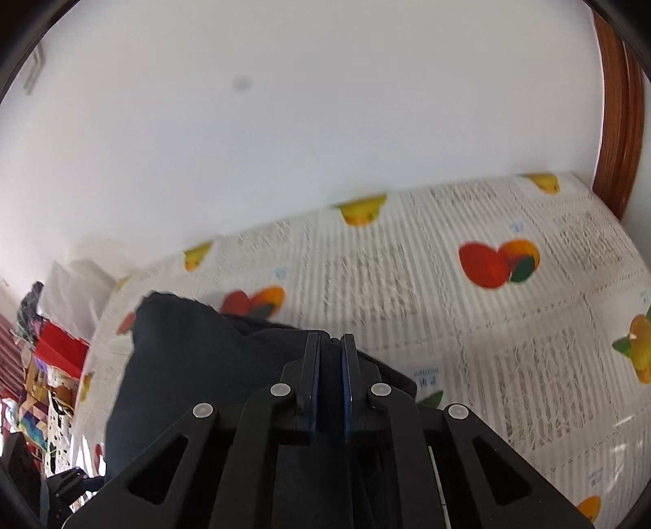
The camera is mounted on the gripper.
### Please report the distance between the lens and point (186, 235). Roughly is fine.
13 in

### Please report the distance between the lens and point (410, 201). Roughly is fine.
10 in

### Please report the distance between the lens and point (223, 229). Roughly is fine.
13 in

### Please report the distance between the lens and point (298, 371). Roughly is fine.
3 in

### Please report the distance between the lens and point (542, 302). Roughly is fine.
5 in

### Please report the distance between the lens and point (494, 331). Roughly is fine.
6 in

